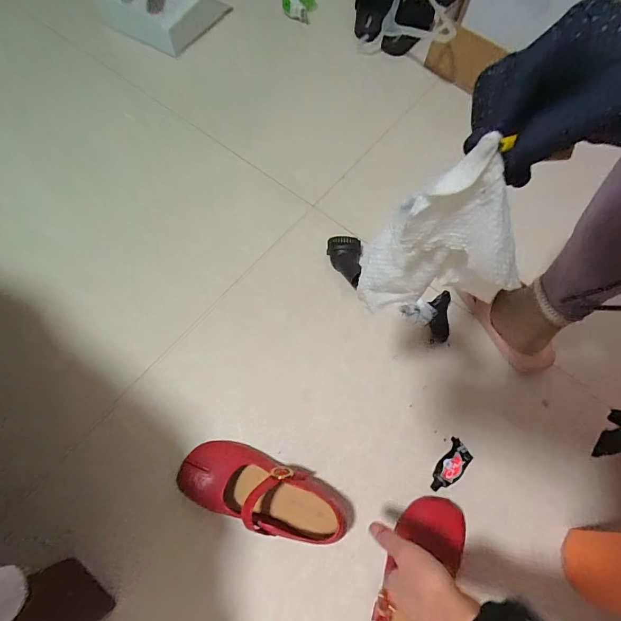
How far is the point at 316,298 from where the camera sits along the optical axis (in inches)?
28.79

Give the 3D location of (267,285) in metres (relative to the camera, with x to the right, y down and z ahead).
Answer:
(-0.085, -0.049, 0.727)

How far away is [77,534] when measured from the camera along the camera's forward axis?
1.725 feet

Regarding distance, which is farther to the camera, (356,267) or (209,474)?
(356,267)

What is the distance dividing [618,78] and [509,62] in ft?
0.18

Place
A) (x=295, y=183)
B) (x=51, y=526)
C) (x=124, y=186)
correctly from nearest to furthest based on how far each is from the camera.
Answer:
(x=51, y=526) < (x=124, y=186) < (x=295, y=183)

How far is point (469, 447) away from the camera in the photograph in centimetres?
60.7

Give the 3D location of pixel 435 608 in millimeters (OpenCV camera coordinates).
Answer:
(119, 283, 350)

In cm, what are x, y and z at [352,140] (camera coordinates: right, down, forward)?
(12.1, -49.4, 106.8)

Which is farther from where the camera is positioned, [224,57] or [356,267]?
[224,57]

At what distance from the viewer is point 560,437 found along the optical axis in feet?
2.09

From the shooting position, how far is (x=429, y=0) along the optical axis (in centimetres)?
100.2

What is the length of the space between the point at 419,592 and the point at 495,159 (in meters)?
0.40

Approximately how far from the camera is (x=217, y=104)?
103.8 centimetres

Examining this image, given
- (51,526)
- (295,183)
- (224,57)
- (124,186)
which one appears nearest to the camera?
(51,526)

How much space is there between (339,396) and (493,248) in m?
0.46

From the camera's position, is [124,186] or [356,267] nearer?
[356,267]

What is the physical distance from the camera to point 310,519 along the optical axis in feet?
1.74

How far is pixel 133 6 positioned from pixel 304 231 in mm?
677

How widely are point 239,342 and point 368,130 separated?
739 mm

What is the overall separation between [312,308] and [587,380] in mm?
515

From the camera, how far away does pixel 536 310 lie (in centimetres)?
59.7

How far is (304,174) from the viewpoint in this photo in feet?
3.76
